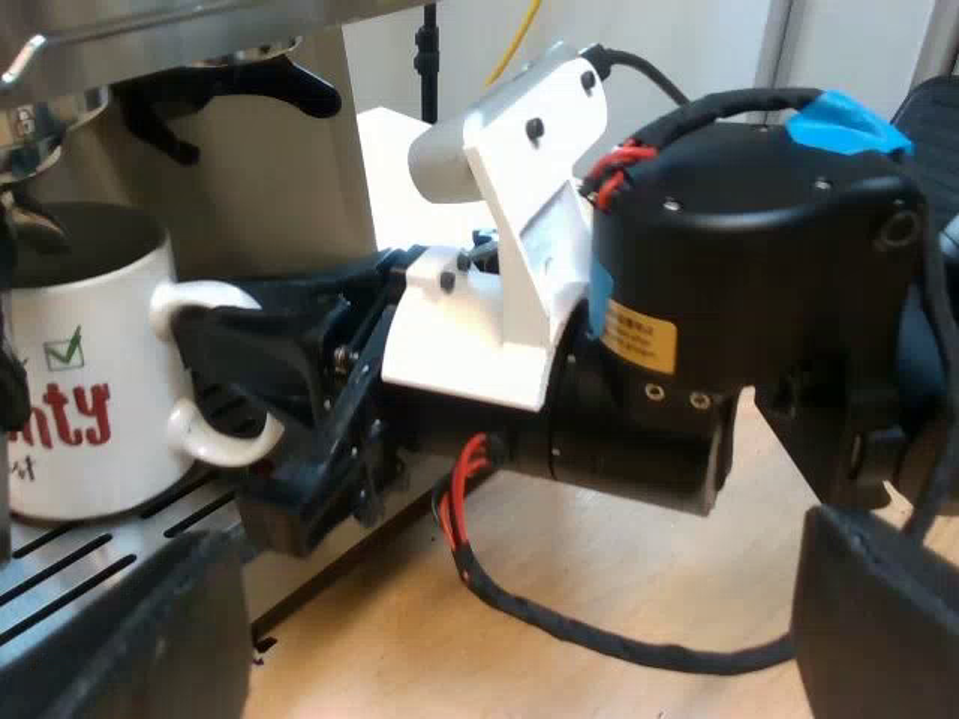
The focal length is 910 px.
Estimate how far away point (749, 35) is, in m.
1.219
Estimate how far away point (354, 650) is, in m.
0.367
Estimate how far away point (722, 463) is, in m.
0.257
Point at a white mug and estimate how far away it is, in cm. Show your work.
Position in the image: (114, 430)
Edges: (146, 214), (146, 499)
Apparent size = 499 − 214 = 285 px
Physical size ≈ 10.5 cm
Depth = focal length × physical size ÷ apparent size = 910 × 10.5 ÷ 285 = 33.5 cm
